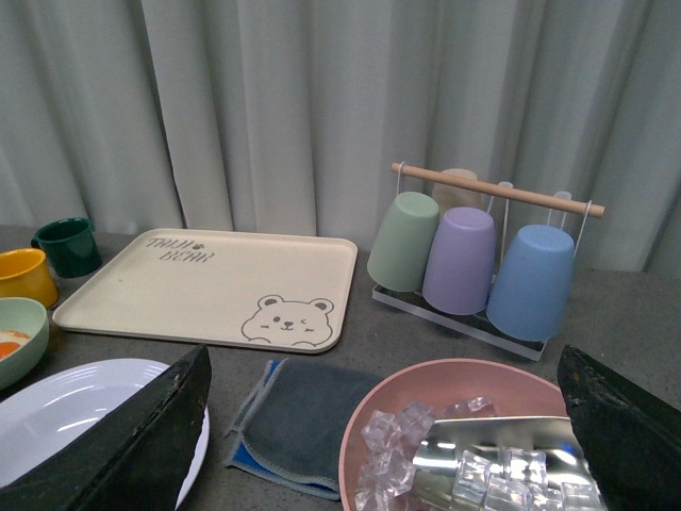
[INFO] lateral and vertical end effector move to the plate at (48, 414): 286 millimetres left / 256 millimetres down
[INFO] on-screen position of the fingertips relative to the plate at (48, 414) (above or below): above
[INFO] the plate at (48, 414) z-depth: 398 millimetres
